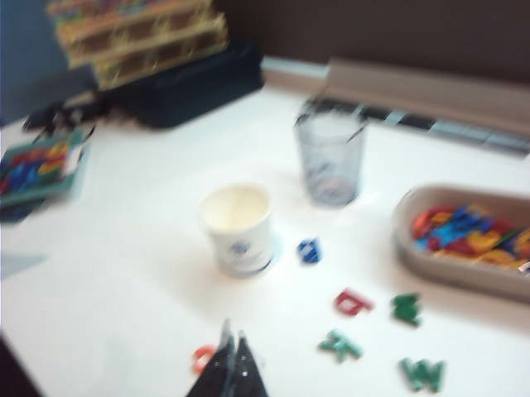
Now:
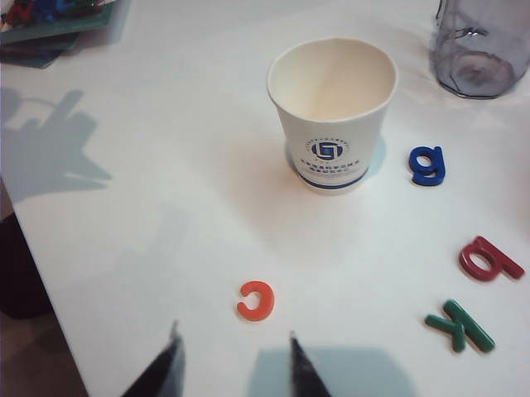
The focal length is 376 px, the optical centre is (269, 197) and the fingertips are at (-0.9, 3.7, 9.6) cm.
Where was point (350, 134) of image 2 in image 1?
[251, 236]
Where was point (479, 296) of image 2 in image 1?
[350, 325]
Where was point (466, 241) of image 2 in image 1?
[338, 292]
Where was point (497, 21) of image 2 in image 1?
[337, 160]
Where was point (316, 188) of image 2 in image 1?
[239, 276]
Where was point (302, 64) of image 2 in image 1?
[218, 200]
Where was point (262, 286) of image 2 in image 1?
[209, 347]
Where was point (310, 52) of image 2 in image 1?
[221, 193]
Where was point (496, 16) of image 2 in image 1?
[336, 157]
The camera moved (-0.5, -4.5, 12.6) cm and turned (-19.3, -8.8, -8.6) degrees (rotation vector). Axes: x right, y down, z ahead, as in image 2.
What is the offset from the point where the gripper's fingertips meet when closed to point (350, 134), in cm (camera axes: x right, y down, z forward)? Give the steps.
Match in image 1: (251, 236)
Lens distortion: small
Without the rotation = (251, 236) rotated by (19.3, 8.8, 8.6) degrees = (313, 109)
Disparity in x = 313 - 350 = -37 px
Pixels from centre = 313 - 269 = 44 px
Depth = (focal length * move right - pixels from centre * move ahead) / disparity = (376 * (-0.5) - 44 * 12.6) / (-37) = (-188 - 554.4) / (-37) = -742.4 / (-37) = 20.1 cm
Right of the camera = (x - centre x) * depth / focal length = (350 - 269) * 20.1 / 376 = 4.3 cm
Down from the camera = (y - centre y) * depth / focal length = (134 - 197) * 20.1 / 376 = -3.4 cm
From the fingertips = (right, down, depth) - fingertips = (4.3, -3.4, 20.1) - (-0.9, 3.7, 9.6) = (5.2, -7.1, 10.5) cm
If I closed now, would that point be between the fingertips? no
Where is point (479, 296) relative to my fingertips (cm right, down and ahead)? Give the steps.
Match in image 1: (350, 325)
Lens distortion: small
Without the rotation = (350, 325) rotated by (19.3, 8.8, 8.6) degrees = (396, 211)
Disparity in y = 211 - 296 = -85 px
Pixels from centre = 211 - 197 = 14 px
Depth = (focal length * move down - pixels from centre * move ahead) / disparity = (376 * (-4.5) - 14 * 12.6) / (-85) = (-1692 - 176.4) / (-85) = -1868.4 / (-85) = 22.0 cm
Right of the camera = (x - centre x) * depth / focal length = (479 - 269) * 22.0 / 376 = 12.3 cm
Down from the camera = (y - centre y) * depth / focal length = (296 - 197) * 22.0 / 376 = 5.8 cm
From the fingertips = (right, down, depth) - fingertips = (12.3, 5.8, 22.0) - (-0.9, 3.7, 9.6) = (13.2, 2.1, 12.4) cm
If I closed now, would that point be between the fingertips? no
